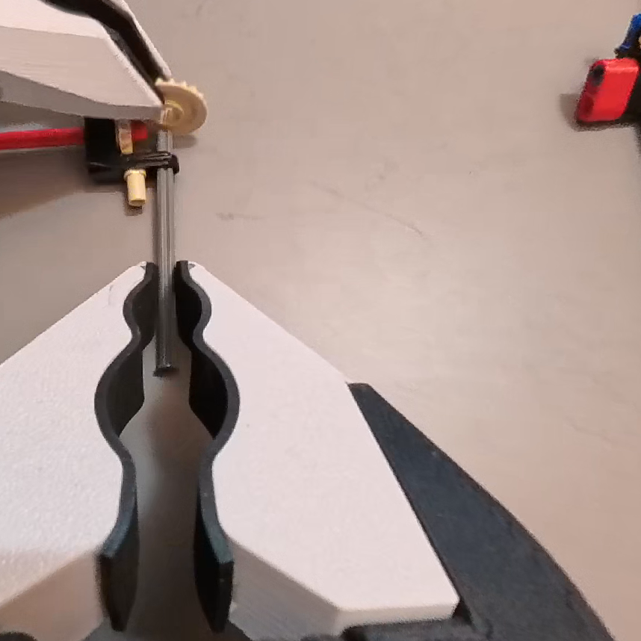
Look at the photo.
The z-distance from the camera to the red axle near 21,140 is 147 millimetres.
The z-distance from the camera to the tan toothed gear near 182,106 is 149 millimetres.
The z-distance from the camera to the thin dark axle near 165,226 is 151 millimetres.
